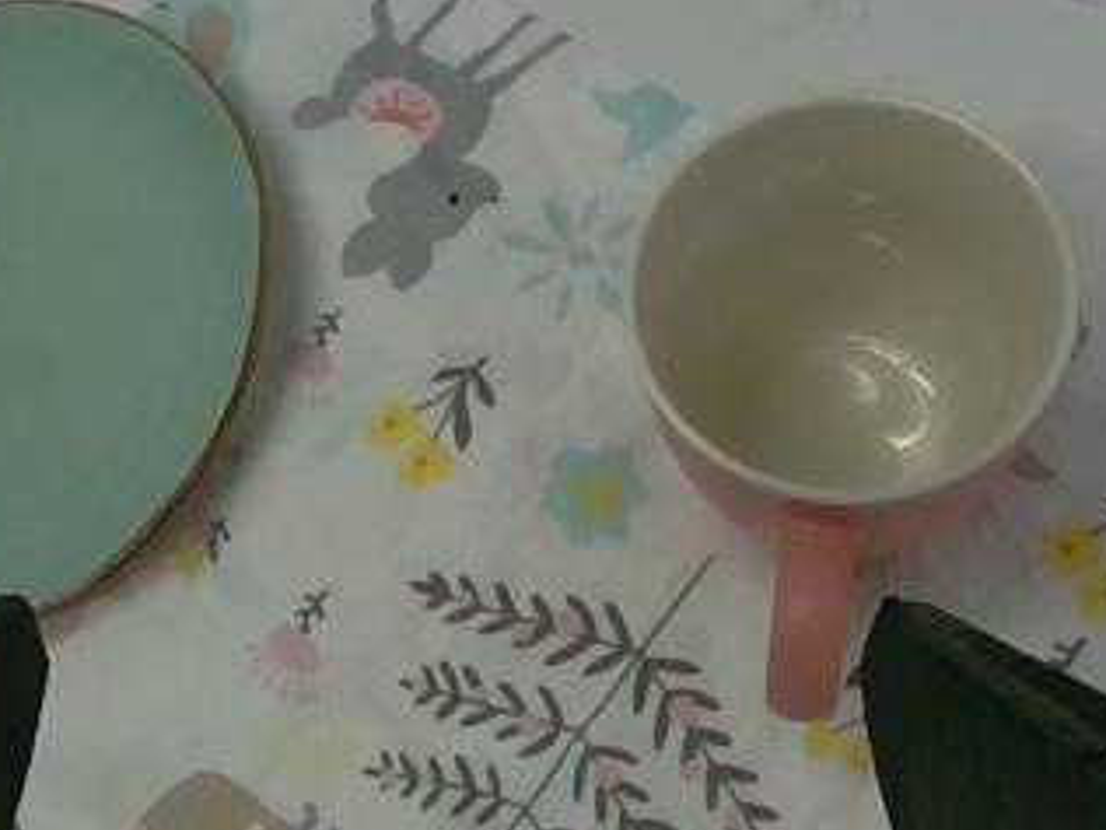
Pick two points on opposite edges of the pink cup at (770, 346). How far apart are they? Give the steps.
Actual span: about 7.6 cm
Edge pixels: (638, 254), (971, 487)
Span in the image = sqrt((971 - 638)^2 + (487 - 254)^2) = 406 px
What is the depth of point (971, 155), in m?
0.258
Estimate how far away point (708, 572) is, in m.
0.341
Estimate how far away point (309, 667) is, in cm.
35.7
